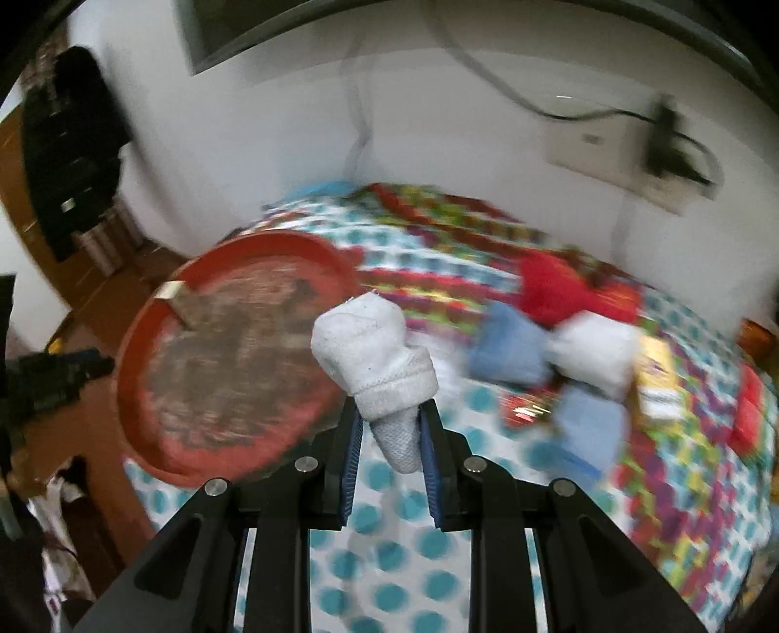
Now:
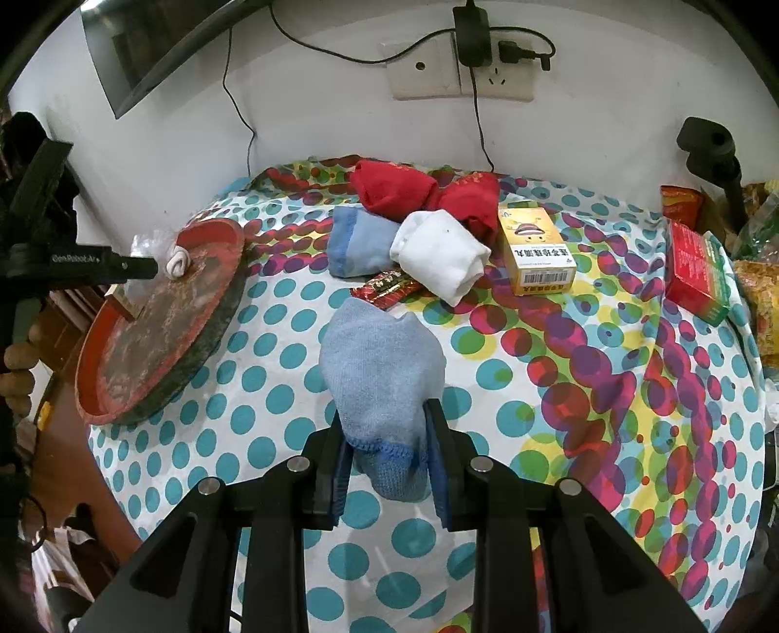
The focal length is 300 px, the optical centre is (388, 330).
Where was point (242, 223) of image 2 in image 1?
[340, 246]
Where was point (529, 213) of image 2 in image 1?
[658, 349]
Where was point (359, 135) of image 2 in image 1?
[495, 183]
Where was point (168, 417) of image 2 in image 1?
hidden
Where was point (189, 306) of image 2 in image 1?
[275, 343]
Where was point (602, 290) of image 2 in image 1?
[687, 431]
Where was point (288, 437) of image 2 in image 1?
[420, 546]
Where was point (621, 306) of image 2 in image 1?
[696, 447]
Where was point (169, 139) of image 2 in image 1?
[251, 112]
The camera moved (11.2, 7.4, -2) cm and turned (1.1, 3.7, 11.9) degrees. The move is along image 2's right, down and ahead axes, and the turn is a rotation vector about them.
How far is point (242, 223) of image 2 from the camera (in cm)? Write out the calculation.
In image 1: (340, 246)
Lens distortion: too large to triangulate
Depth ≈ 38.1 cm
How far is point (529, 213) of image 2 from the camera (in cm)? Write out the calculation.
In image 1: (658, 349)
Lens distortion: too large to triangulate
Depth ≈ 23.8 cm
